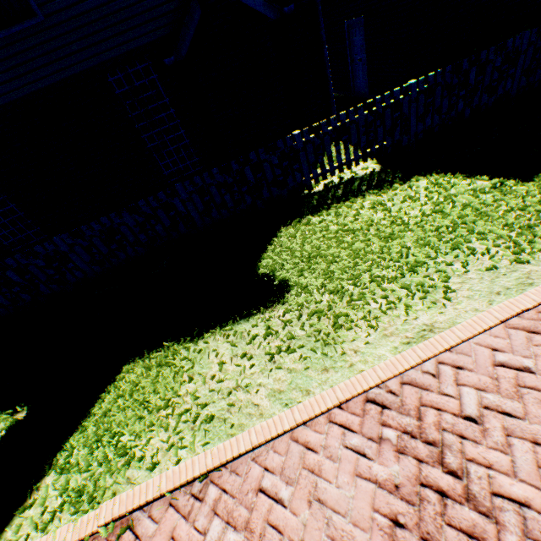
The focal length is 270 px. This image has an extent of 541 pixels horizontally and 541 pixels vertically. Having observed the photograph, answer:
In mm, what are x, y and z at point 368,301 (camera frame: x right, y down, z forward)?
(1308, 413, 3625)

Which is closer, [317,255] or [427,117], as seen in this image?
[317,255]

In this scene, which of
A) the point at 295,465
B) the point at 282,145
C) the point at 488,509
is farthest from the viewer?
the point at 282,145

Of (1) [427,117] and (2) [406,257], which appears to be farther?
(1) [427,117]

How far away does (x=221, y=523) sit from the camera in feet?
7.96

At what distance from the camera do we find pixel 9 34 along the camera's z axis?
18.6 ft

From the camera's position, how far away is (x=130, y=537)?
255 centimetres

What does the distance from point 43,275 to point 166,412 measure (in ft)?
15.1

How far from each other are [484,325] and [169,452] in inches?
149

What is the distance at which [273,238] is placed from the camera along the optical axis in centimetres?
521

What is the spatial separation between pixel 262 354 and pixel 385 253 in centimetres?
243

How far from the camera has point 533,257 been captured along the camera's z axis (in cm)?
348

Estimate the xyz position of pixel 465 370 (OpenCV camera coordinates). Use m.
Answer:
(1.99, 1.03, 2.77)

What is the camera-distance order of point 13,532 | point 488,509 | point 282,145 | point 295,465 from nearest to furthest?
point 488,509, point 295,465, point 13,532, point 282,145

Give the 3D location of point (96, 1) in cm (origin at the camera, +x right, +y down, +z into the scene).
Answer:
(-371, -575, 578)

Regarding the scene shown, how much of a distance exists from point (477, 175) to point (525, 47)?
3423 millimetres

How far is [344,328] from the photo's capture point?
3512 millimetres

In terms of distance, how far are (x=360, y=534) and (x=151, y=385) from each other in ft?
9.12

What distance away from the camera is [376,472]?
93.3 inches

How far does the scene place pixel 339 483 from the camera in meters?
2.39

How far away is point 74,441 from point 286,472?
2.69 meters

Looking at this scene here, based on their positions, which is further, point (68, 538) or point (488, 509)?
point (68, 538)

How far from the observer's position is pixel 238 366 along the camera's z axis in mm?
3566
